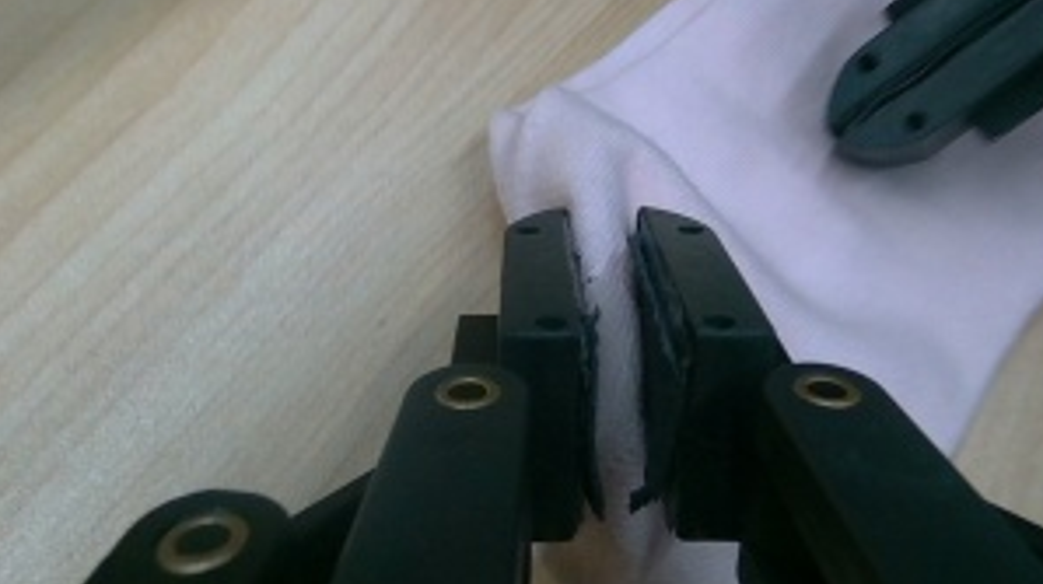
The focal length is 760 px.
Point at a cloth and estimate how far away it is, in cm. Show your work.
Position in the image: (901, 260)
Opposite edges: (647, 26), (987, 379)
Size in the image = √((987 - 647)² + (379 - 26)²) = 490 px
Actual size ≈ 8.5 cm
Depth = focal length · actual size / size in the image = 760 · 8.5 / 490 = 13.2 cm
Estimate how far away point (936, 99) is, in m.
0.12
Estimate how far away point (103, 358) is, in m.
0.11
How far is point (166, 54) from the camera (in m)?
0.13
